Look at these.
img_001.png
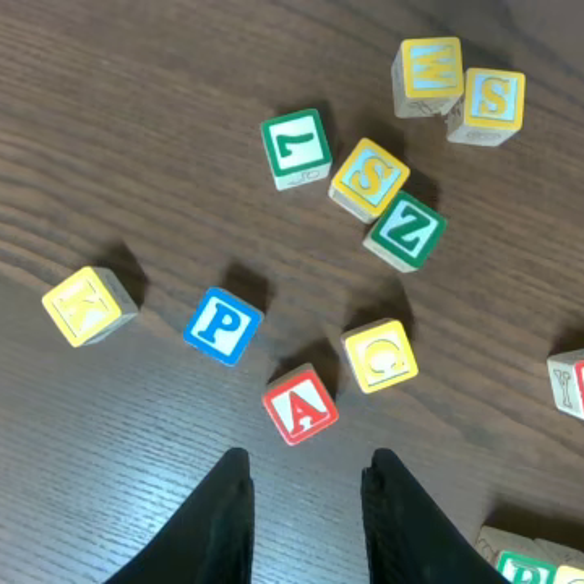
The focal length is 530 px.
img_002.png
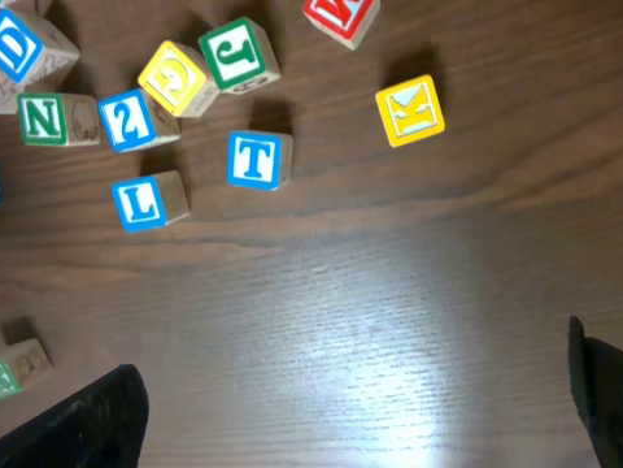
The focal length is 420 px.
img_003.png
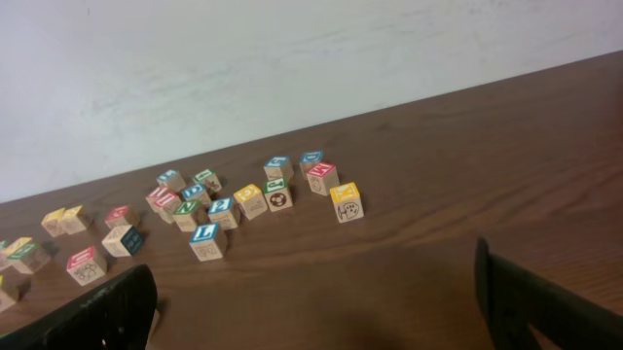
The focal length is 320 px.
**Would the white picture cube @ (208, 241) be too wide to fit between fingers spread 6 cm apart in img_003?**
no

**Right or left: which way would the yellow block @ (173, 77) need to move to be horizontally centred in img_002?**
right

